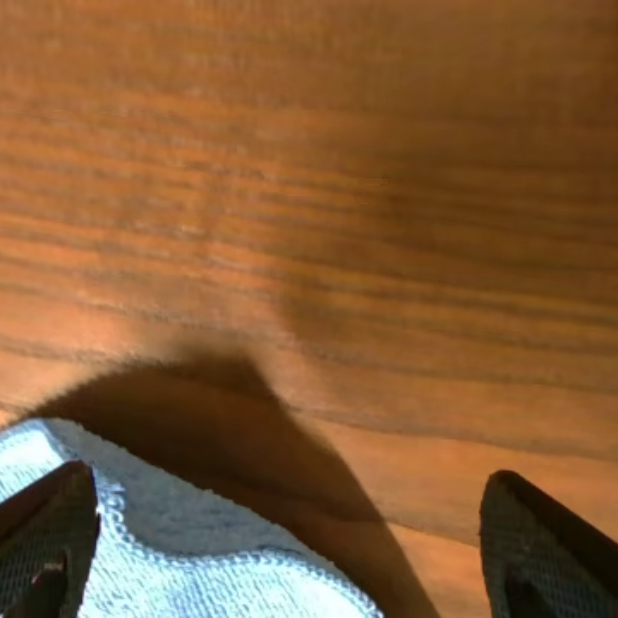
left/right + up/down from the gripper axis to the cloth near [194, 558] 2.4 cm to the left; 4.7 cm down
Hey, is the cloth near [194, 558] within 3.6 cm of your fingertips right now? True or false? false
